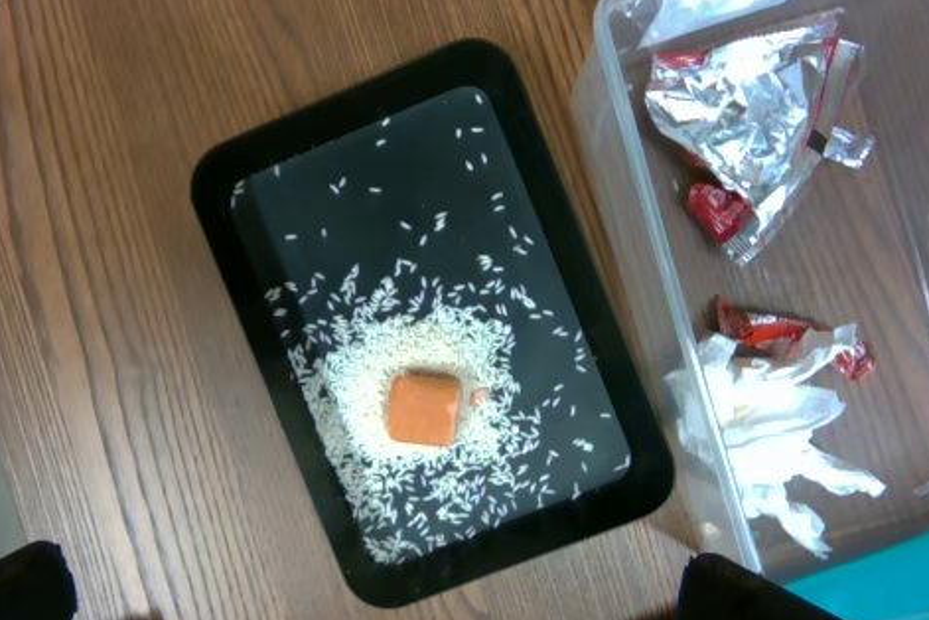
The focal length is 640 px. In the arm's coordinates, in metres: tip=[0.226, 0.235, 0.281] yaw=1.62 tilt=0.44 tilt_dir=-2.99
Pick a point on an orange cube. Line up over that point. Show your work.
Orange cube: pixel (425, 399)
Going straight down, the gripper lands at: (395, 404)
Offset right in the picture ≈ 0.016 m
Offset up in the picture ≈ 0.003 m
Picture right, in the arm's axes = (cos(yaw), sin(yaw)) = (cos(1.62), sin(1.62)) = (-0.049, 0.999)
Picture up, in the arm's axes = (-sin(yaw), cos(yaw)) = (-0.999, -0.049)
Move = offset right × picture right + offset up × picture up = 0.016 × (-0.049, 0.999) + 0.003 × (-0.999, -0.049) = (-0.004, 0.016) m
Goal = tip + move = (0.226, 0.235) + (-0.004, 0.016) = (0.222, 0.251) m
Length of the move = √((-0.004)² + 0.016²) = 0.016 m
Lined up already (within 0.02 m)? 0.016 < 0.02, so yes
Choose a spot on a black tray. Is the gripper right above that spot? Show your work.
Black tray: pixel (474, 66)
Going straight down, the gripper lands at: (395, 404)
Offset right in the picture ≈ 0.043 m
Offset up in the picture ≈ 0.193 m
Picture right, in the arm's axes = (cos(yaw), sin(yaw)) = (cos(1.62), sin(1.62)) = (-0.049, 0.999)
Picture up, in the arm's axes = (-sin(yaw), cos(yaw)) = (-0.999, -0.049)
Move = offset right × picture right + offset up × picture up = 0.043 × (-0.049, 0.999) + 0.193 × (-0.999, -0.049) = (-0.195, 0.033) m
Goal = tip + move = (0.226, 0.235) + (-0.195, 0.033) = (0.031, 0.268) m
Length of the move = √((-0.195)² + 0.033²) = 0.198 m
Lined up (within 0.02 m)? 0.198 ≥ 0.02, so no
